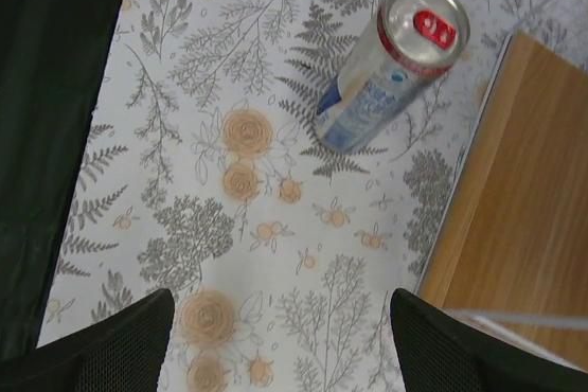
Is the can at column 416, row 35 sitting left or right of the fingertips?

Right, I think.

In this picture, how far from the camera is the can in millimeters?

It's roughly 218mm from the lens.

